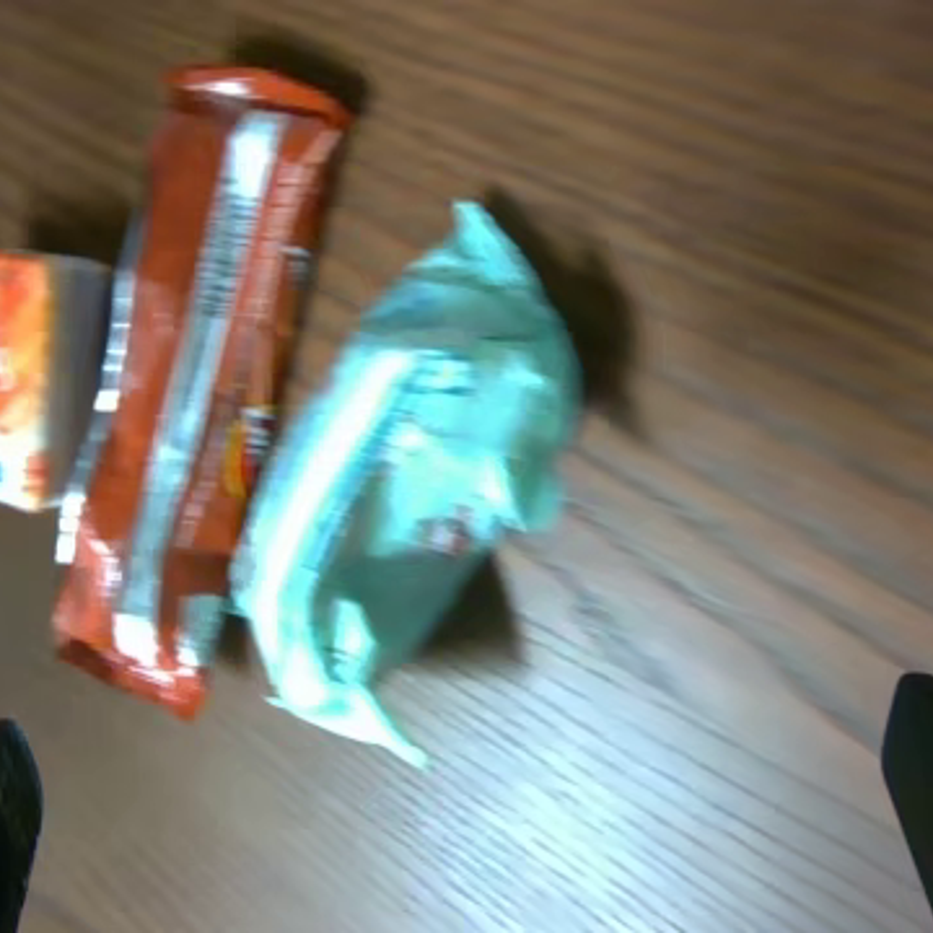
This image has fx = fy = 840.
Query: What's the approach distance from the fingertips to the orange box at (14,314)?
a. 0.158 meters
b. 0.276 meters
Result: a. 0.158 meters
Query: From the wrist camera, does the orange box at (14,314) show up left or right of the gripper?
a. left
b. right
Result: a. left
